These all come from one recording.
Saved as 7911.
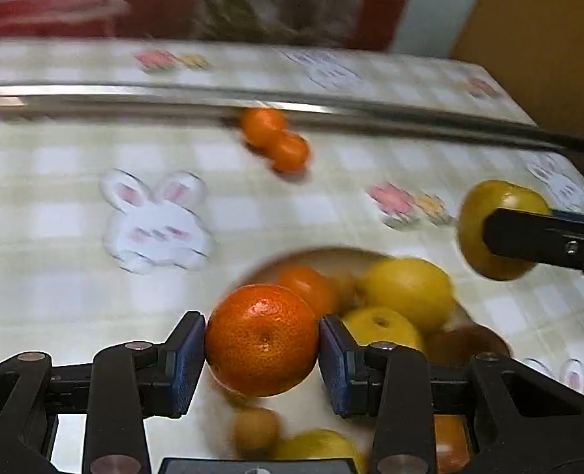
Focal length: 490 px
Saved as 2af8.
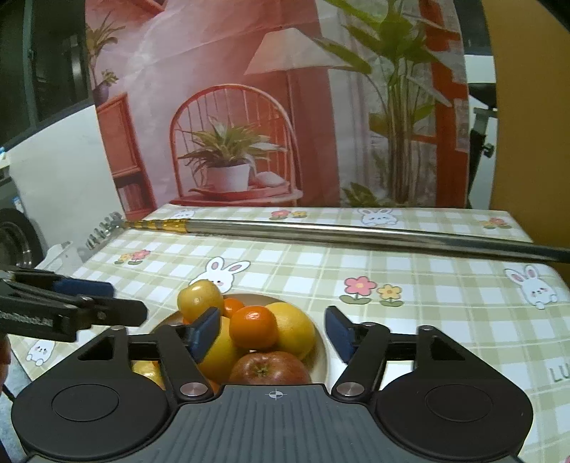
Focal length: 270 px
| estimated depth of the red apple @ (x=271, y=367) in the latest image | 0.178 meters. |
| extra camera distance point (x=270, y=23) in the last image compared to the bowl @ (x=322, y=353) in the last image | 0.298 meters. |
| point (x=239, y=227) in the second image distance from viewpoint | 0.485 meters. |
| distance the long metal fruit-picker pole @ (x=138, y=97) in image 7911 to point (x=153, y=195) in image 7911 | 0.098 meters. |
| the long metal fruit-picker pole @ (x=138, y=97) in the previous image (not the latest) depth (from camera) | 0.381 meters. |
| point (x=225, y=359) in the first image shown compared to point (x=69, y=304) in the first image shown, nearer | Point (x=225, y=359) in the first image shown. |
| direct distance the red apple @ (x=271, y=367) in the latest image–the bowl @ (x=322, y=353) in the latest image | 0.064 meters. |
